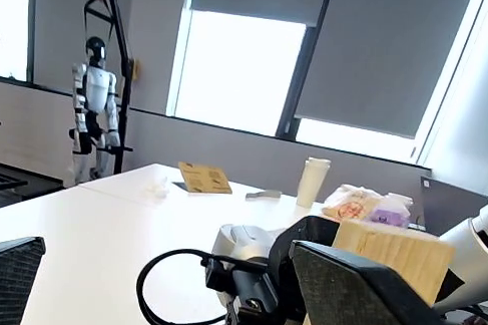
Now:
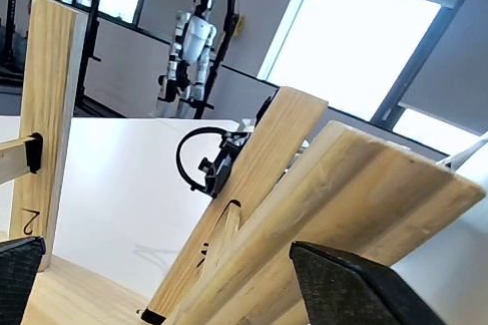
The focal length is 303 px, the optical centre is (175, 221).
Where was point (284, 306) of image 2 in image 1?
out of view
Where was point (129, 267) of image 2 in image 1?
out of view
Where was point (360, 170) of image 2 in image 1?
moved
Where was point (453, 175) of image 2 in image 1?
moved
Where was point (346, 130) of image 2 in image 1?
moved
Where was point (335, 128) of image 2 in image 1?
moved
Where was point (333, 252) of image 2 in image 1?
on the gripper
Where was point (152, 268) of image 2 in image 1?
out of view
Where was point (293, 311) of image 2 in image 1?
out of view
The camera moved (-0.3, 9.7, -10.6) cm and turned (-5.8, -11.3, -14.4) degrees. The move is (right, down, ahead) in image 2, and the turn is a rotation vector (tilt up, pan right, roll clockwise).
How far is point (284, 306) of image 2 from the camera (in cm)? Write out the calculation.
Match in image 1: out of view, so can't triangulate
Estimated depth ≈ 10.8 cm
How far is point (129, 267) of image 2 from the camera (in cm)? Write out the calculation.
Match in image 1: out of view, so can't triangulate
Estimated depth ≈ 37.4 cm
